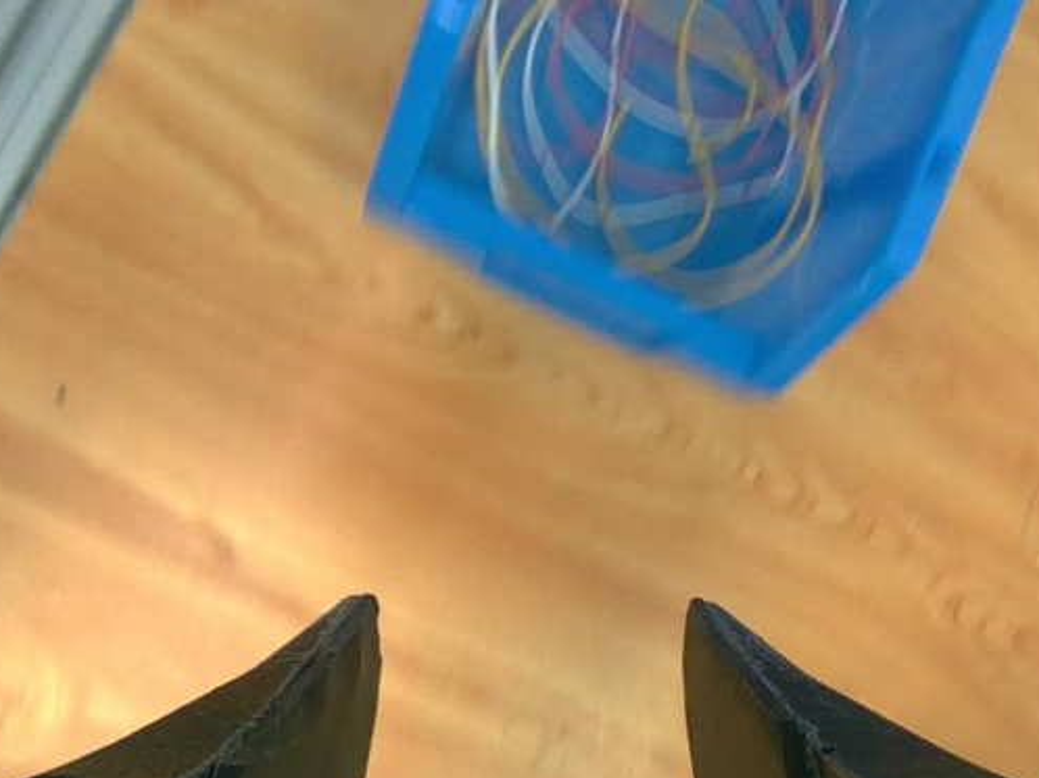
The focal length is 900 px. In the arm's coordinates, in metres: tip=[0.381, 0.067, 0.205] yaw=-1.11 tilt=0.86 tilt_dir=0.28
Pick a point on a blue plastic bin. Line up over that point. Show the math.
Blue plastic bin: pixel (921, 46)
Spot straight below the gripper: (429, 537)
Error right in the picture ≈ 0.148 m
Error up in the picture ≈ 0.162 m
Picture right, in the arm's axes = (cos(yaw), sin(yaw)) = (cos(-1.11), sin(-1.11)) = (0.445, -0.896)
Picture up, in the arm's axes = (-sin(yaw), cos(yaw)) = (0.896, 0.445)
Move = error right × picture right + error up × picture up = 0.148 × (0.445, -0.896) + 0.162 × (0.896, 0.445) = (0.211, -0.061) m
New position = tip + move = (0.381, 0.067) + (0.211, -0.061) = (0.592, 0.006) m
Length of the move = √(0.211² + (-0.061)²) = 0.220 m
Already lined up (within 0.02 m)? 0.220 ≥ 0.02, so no
